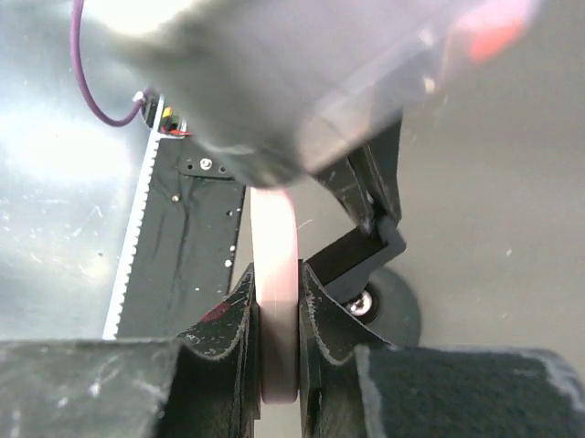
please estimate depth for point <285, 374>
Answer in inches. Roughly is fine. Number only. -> 4
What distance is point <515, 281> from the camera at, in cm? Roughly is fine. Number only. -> 36
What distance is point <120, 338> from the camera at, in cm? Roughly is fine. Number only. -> 38
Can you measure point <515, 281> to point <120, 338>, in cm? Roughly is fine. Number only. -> 42
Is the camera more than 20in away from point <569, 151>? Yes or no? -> no
